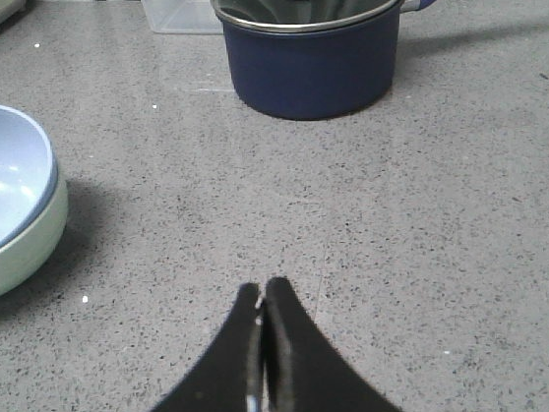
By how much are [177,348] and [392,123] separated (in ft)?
0.845

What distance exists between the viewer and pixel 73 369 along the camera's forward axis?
276 mm

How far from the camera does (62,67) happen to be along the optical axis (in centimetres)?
55.0

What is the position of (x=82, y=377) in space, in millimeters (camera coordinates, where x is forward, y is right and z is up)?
(273, -107, -95)

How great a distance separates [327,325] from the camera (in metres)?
0.283

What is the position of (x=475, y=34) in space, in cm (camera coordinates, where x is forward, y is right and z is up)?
(51.4, 21.2, 18.1)

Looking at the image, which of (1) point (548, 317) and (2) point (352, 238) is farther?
(2) point (352, 238)

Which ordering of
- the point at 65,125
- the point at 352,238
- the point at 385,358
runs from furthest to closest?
the point at 65,125, the point at 352,238, the point at 385,358

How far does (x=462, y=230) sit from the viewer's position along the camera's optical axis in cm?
32.5

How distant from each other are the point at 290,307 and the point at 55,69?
54.7 cm

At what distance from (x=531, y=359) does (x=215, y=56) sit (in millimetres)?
420

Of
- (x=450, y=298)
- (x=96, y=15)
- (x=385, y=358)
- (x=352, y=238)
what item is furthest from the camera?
(x=96, y=15)

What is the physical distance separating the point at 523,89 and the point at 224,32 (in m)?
0.269

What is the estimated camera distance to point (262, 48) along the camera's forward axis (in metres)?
0.389

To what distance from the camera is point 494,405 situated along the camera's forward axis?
24.4 centimetres

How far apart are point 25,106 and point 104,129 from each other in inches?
4.39

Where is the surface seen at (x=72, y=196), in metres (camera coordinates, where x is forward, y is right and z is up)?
(0.385, -0.162, 0.008)

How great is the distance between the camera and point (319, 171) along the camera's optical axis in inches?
14.95

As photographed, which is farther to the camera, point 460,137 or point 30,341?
point 460,137

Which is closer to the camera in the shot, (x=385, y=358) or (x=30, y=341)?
(x=385, y=358)

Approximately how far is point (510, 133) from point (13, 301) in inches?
15.14

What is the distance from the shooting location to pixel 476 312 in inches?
11.09

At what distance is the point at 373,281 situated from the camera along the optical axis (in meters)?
0.302
